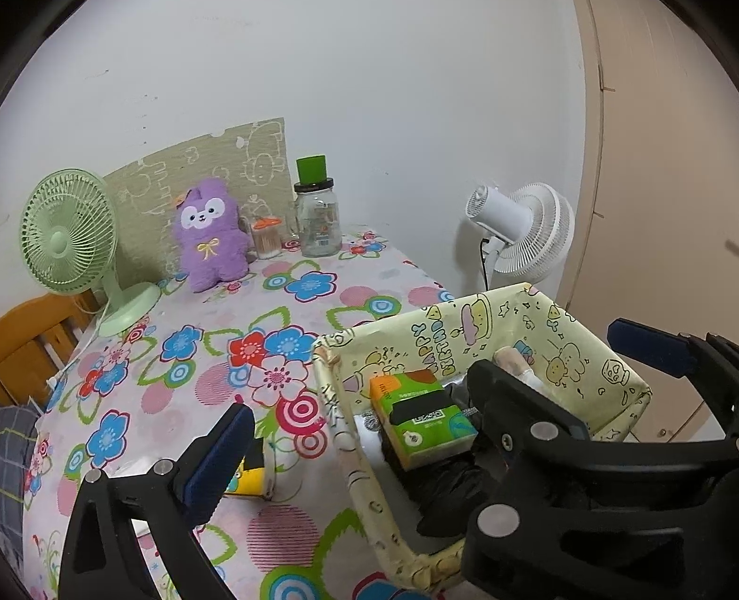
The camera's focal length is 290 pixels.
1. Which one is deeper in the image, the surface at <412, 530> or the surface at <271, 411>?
The surface at <271, 411>.
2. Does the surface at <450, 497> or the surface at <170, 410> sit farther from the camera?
The surface at <170, 410>.
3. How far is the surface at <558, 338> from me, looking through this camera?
Roughly 201 millimeters.
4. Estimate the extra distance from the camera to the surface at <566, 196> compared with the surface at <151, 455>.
Roughly 690 millimeters.
